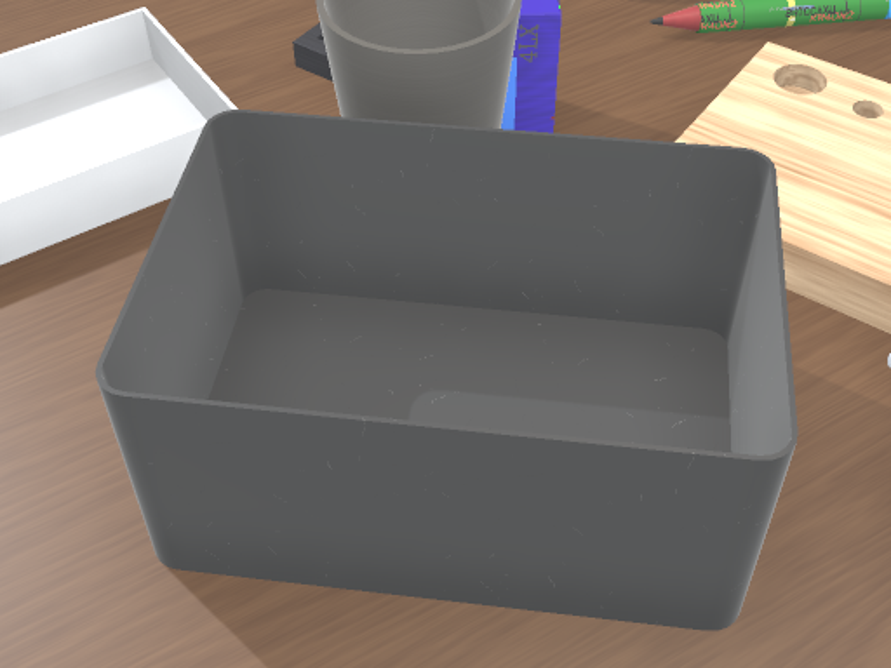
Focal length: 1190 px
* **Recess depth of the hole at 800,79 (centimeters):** 1.3 centimeters
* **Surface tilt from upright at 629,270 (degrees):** 0°
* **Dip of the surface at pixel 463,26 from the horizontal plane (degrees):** 84°
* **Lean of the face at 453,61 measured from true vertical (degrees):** 6°
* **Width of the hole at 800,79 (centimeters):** 2.6 centimeters
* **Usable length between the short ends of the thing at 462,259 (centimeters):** 20.4 centimeters
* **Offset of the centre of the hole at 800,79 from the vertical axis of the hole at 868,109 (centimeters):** 3.6 centimeters
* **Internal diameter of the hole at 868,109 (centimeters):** 1.4 centimeters
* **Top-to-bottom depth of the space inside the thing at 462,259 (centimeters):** 9.3 centimeters
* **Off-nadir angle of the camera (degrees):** 43°
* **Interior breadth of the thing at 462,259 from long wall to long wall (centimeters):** 13.8 centimeters
